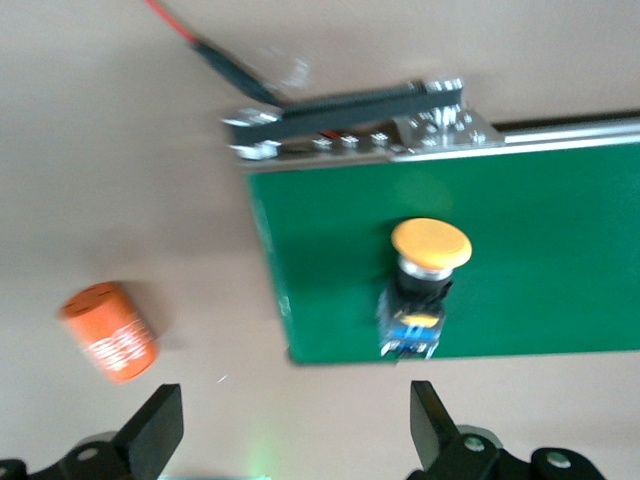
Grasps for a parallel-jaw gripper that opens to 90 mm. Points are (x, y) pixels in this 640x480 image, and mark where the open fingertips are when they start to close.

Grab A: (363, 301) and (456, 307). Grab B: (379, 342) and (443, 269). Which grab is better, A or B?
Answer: A

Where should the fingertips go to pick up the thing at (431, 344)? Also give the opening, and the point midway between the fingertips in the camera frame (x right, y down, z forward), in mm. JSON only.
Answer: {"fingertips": [[362, 298], [461, 306]], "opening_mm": 60, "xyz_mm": [54, 35, 235]}

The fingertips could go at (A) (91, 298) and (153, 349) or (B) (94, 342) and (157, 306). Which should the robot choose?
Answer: B

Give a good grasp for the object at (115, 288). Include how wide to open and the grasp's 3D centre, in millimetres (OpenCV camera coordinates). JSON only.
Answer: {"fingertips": [[66, 297], [147, 313]], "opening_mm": 70, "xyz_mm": [-188, 53, 336]}

